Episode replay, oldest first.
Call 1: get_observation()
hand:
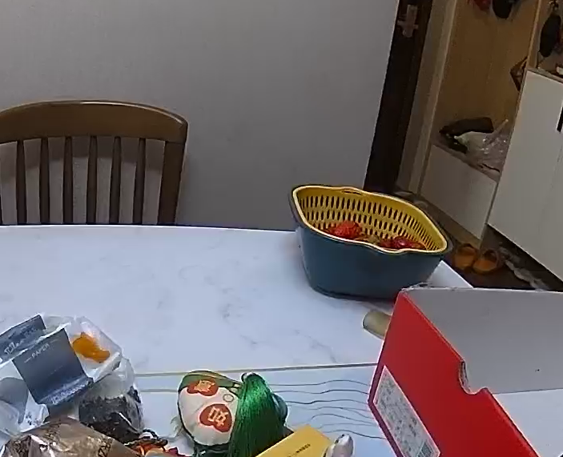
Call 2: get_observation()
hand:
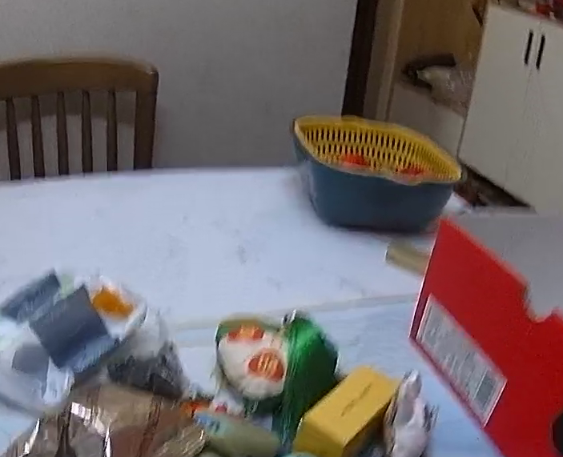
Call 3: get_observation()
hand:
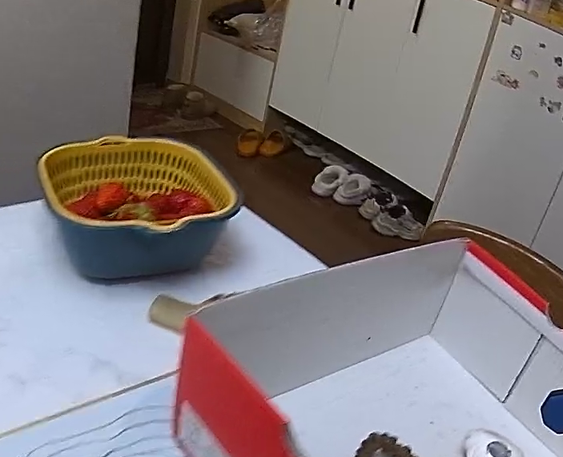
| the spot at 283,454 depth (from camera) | 28.9 centimetres. |
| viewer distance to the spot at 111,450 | 37.3 centimetres. |
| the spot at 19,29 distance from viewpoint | 116.3 centimetres. |
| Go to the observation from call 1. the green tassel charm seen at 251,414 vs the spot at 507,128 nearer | The green tassel charm seen at 251,414. |
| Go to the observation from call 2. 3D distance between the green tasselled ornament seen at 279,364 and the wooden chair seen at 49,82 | 100.2 centimetres. |
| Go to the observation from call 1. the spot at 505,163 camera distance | 276.5 centimetres. |
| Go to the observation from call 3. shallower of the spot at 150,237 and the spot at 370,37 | The spot at 150,237. |
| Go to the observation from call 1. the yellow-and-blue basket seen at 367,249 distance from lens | 60.6 centimetres. |
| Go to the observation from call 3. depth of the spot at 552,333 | 45.0 centimetres. |
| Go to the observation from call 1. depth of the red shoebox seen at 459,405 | 36.8 centimetres. |
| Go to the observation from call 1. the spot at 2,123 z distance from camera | 115.1 centimetres. |
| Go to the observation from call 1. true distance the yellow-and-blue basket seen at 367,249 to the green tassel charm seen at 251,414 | 25.8 centimetres. |
